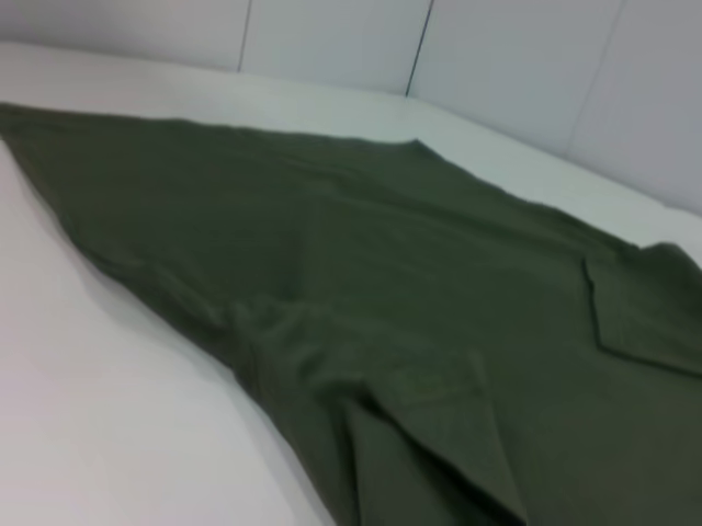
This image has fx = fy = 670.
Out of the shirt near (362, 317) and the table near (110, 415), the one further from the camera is the shirt.
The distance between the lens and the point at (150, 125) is 0.683 meters.
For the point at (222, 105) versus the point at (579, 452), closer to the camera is the point at (579, 452).
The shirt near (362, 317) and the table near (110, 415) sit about 0.165 meters from each other.
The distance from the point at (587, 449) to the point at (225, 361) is 0.181 meters.
